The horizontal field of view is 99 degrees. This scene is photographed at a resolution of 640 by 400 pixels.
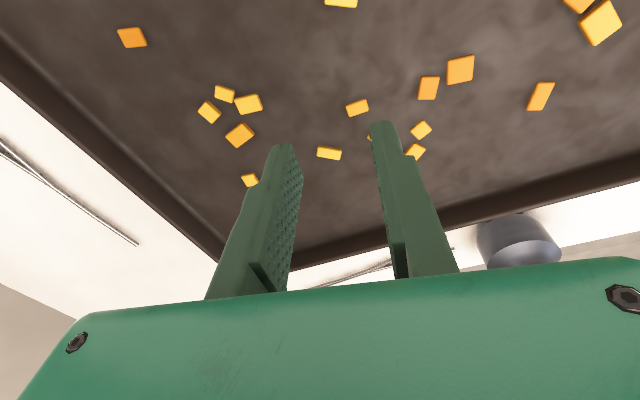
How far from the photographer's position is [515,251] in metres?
0.279

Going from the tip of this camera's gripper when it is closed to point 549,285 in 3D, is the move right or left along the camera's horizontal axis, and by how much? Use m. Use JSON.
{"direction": "right", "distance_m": 0.026}

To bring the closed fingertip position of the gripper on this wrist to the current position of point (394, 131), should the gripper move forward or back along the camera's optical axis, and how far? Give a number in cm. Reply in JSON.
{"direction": "back", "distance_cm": 3.1}

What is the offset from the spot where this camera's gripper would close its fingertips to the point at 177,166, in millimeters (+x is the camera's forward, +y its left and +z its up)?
(154, 161, 5)

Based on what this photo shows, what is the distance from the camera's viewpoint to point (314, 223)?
339mm

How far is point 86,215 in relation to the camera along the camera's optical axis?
36.8cm

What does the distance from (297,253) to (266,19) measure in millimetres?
265

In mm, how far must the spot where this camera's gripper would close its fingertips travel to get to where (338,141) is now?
124

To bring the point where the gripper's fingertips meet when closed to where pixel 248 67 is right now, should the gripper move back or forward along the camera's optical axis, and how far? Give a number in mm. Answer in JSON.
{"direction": "forward", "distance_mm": 83}

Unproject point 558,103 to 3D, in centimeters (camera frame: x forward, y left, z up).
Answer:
(22.6, -19.6, 7.9)

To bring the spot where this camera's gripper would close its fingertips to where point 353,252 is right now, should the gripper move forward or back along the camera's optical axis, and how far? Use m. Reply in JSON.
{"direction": "forward", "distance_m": 0.182}

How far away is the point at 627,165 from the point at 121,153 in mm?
477

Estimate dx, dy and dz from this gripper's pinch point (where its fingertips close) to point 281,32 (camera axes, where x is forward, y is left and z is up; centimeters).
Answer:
(6.5, 3.6, 9.5)

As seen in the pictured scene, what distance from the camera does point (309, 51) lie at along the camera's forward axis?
0.214 metres

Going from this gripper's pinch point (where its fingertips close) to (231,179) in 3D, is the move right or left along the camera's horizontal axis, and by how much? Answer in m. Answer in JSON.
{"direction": "left", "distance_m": 0.105}

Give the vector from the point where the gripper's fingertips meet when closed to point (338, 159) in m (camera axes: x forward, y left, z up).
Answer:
(0.127, -0.011, 0.009)

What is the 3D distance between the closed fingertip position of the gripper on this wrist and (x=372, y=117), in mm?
118

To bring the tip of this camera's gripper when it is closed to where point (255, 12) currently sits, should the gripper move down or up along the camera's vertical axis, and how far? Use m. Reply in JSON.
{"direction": "up", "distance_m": 0.106}

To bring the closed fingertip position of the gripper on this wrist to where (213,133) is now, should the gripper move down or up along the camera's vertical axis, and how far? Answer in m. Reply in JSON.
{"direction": "up", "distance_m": 0.034}
